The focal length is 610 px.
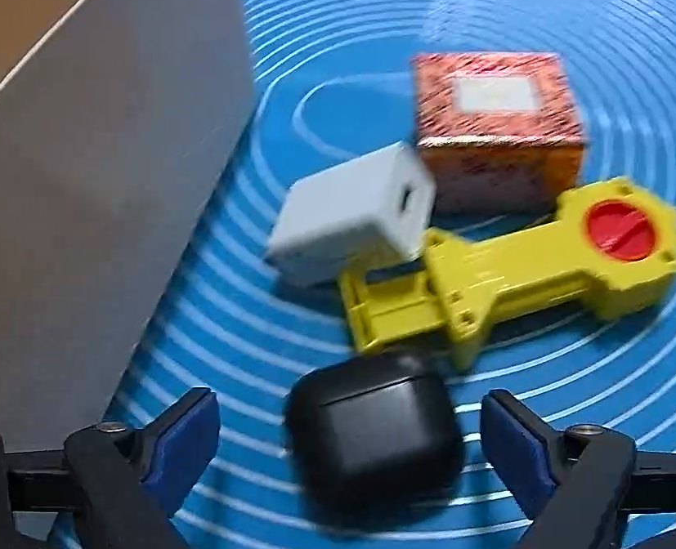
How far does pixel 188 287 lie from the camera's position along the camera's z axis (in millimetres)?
221

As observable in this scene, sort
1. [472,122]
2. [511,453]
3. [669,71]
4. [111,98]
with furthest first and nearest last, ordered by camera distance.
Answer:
1. [669,71]
2. [472,122]
3. [111,98]
4. [511,453]

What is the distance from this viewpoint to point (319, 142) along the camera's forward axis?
25.8 centimetres

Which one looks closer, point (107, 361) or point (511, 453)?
point (511, 453)

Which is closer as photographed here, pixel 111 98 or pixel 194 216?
pixel 111 98

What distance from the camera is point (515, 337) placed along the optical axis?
0.194m

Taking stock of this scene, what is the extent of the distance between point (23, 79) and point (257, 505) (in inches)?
5.16

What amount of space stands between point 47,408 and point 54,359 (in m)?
0.014

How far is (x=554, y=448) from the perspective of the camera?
3.78 inches

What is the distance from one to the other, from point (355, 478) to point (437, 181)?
10.7 cm

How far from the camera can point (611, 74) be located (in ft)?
0.879

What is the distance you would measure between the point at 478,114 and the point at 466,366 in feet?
0.284

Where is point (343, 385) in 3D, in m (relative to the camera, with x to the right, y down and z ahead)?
(0.001, 0.031, 0.167)

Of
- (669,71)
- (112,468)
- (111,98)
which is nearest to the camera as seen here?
(112,468)

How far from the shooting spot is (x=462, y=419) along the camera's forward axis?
18.0 centimetres

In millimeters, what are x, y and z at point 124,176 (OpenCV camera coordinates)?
(-61, -28, 165)

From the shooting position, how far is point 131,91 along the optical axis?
15.8 cm

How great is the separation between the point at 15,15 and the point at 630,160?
0.316 m

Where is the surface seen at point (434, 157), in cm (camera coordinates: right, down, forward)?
(3.2, -4.0, 20.2)

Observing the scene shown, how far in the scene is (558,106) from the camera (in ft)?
0.668

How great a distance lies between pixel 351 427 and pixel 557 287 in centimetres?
7.8

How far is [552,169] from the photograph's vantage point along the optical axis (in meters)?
0.203

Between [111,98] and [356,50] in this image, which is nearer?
[111,98]
